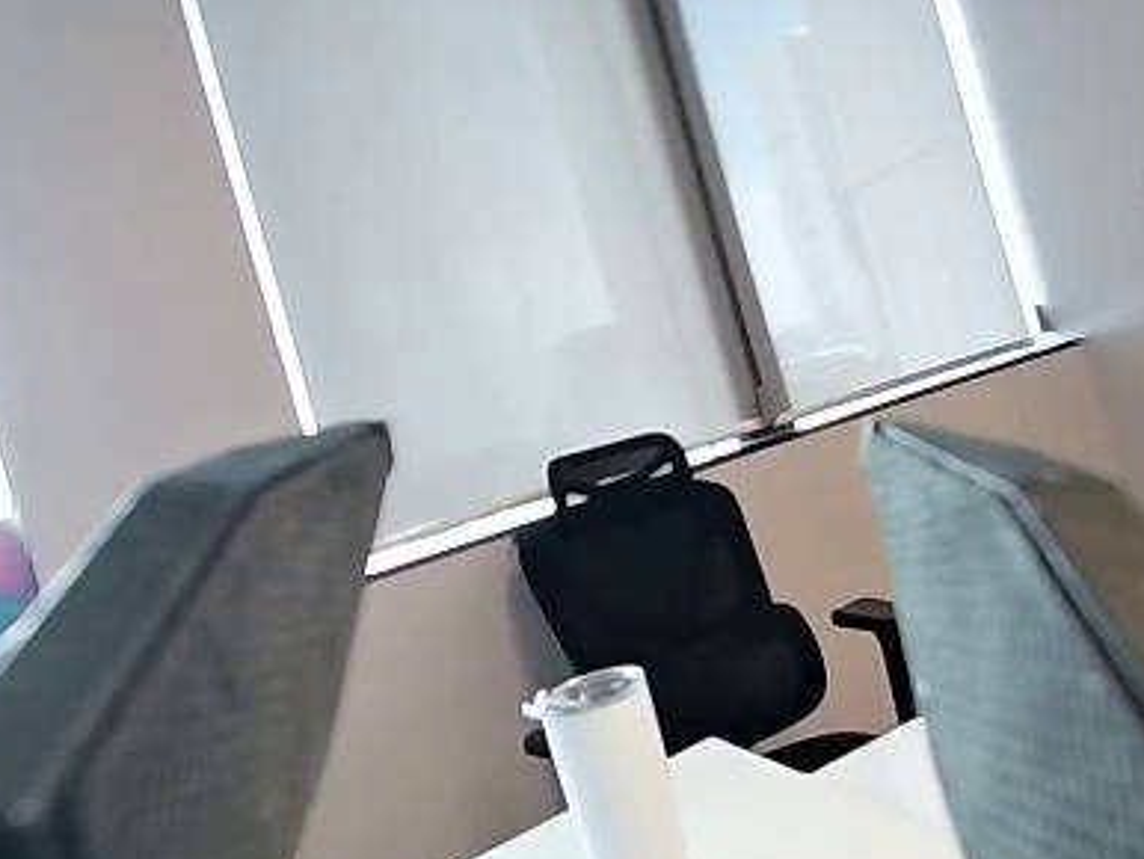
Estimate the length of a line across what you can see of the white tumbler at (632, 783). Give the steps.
True size ≈ 8.0 cm
Edges: (566, 802), (669, 773)
Size in the image = sqrt((669 - 566)^2 + (802 - 773)^2) = 107 px
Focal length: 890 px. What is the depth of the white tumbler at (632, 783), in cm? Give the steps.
Depth = focal length * true size / size in the image = 890 * 8.0 / 107 = 66.5 cm
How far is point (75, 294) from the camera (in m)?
1.498
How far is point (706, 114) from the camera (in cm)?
218.0
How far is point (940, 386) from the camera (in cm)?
224.9
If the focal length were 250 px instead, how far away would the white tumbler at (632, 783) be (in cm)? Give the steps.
Depth = focal length * true size / size in the image = 250 * 8.0 / 107 = 18.7 cm
